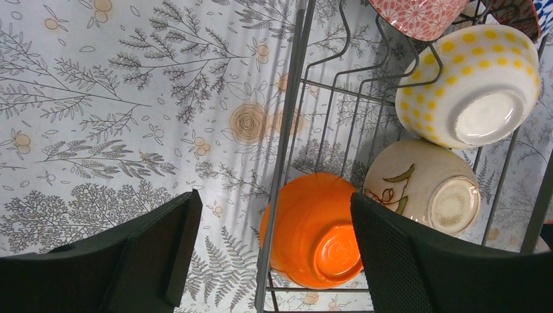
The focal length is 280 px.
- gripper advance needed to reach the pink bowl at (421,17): 14 centimetres.
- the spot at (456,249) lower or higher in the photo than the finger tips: Lower.
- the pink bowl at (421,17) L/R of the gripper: Right.
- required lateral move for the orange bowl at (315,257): Right.
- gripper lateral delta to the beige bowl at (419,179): 13 centimetres to the right.
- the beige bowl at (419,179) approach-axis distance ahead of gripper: 7 centimetres.
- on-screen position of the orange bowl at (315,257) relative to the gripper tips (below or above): Below.
